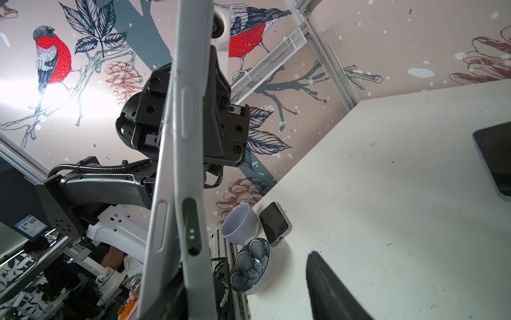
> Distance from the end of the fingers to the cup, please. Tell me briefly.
Estimated at 0.431 m.
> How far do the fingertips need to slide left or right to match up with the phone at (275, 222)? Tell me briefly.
About 0.066 m to the right.
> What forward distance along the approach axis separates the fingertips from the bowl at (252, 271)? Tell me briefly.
That'd be 0.208 m.
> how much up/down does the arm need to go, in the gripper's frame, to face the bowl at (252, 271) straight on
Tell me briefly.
Jog 0.335 m down.
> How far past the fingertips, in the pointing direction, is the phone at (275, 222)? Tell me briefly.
The phone at (275, 222): 0.323 m.
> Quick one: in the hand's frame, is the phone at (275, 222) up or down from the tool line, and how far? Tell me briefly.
It's 0.306 m down in the gripper's frame.
